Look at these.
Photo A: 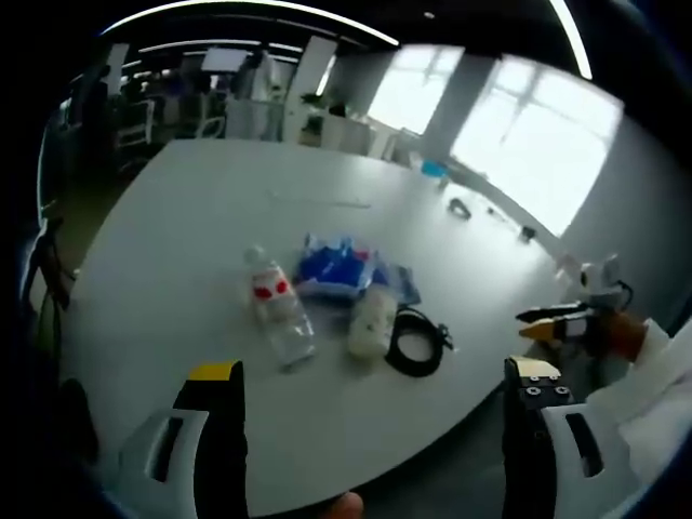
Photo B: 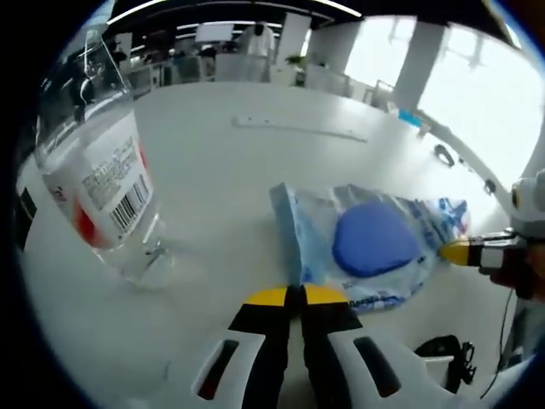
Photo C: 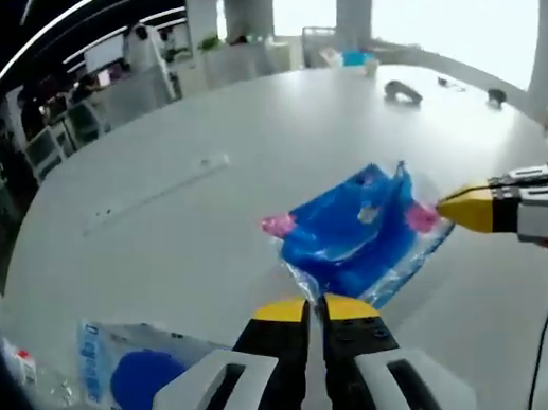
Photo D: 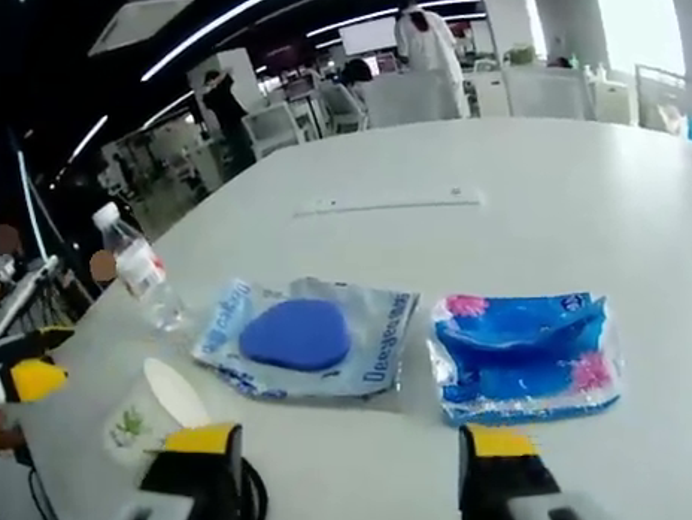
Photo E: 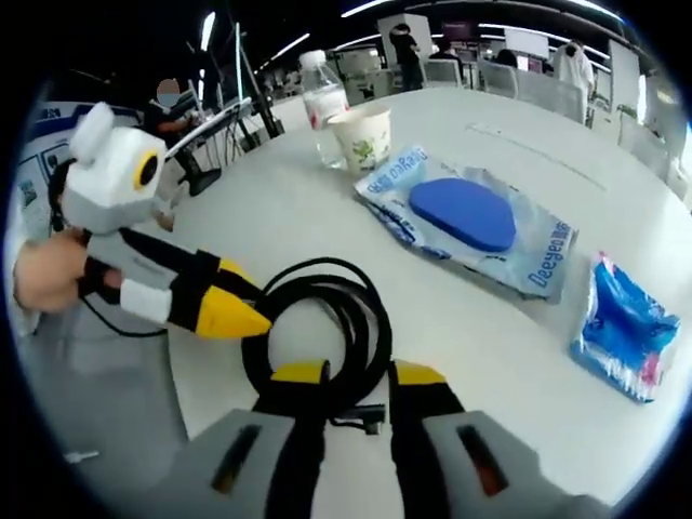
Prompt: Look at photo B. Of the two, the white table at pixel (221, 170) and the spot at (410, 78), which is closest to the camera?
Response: the white table at pixel (221, 170)

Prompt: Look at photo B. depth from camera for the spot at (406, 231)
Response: 177 mm

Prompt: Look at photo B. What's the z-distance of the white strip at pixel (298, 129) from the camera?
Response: 330 mm

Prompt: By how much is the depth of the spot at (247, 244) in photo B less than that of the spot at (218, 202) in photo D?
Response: 642 mm

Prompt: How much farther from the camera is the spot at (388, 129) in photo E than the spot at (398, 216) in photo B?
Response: 36 mm

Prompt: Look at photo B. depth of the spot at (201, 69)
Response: 1639 mm

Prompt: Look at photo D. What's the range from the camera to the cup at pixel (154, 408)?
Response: 175 mm

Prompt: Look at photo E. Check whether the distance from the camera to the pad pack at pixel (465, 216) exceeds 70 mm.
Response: yes

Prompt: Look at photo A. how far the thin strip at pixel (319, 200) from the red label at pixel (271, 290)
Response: 398 mm

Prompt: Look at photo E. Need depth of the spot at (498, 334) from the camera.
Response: 119 mm

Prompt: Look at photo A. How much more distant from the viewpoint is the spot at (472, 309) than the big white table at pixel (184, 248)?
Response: 173 mm

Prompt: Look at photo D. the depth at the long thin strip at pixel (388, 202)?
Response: 467 mm

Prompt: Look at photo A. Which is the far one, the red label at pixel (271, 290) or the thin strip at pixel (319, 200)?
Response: the thin strip

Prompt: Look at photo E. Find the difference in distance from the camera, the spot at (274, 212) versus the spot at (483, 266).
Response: 126 mm

